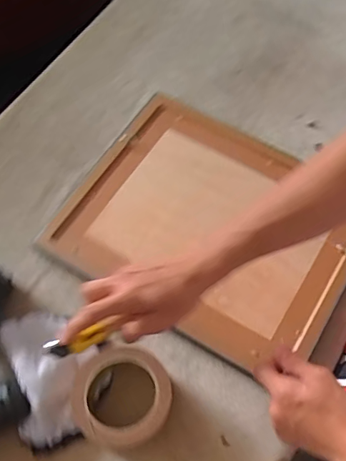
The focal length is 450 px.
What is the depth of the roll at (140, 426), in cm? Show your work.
Edges: (120, 344), (120, 450)
True size ≈ 11.9 cm
Size in the image = 450 − 344 = 106 px
Distance from the camera = focal length × true size ÷ size in the image = 450 × 11.9 ÷ 106 = 50.5 cm
